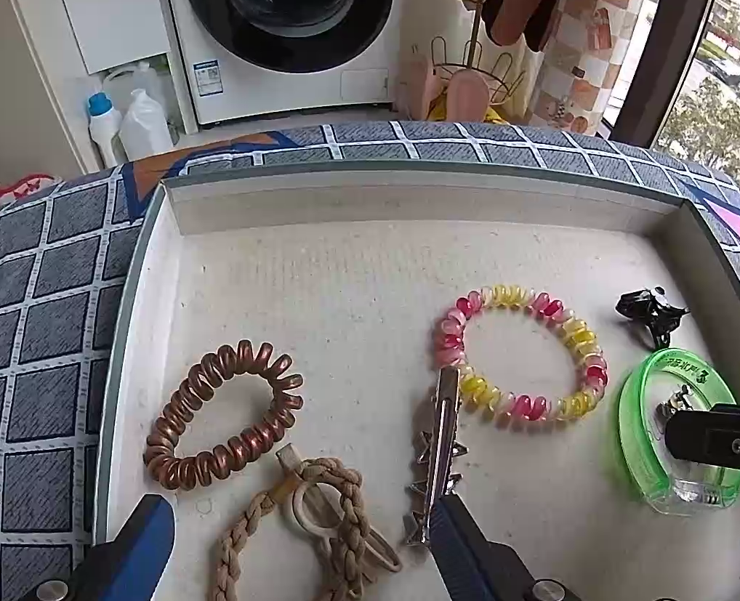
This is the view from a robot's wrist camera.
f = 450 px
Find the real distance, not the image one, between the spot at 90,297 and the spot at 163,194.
6.1 cm
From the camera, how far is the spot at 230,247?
20.1 cm
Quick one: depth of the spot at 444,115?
117.3 cm
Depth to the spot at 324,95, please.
122.9 cm
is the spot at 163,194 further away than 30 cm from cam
no
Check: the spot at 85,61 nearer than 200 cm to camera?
yes
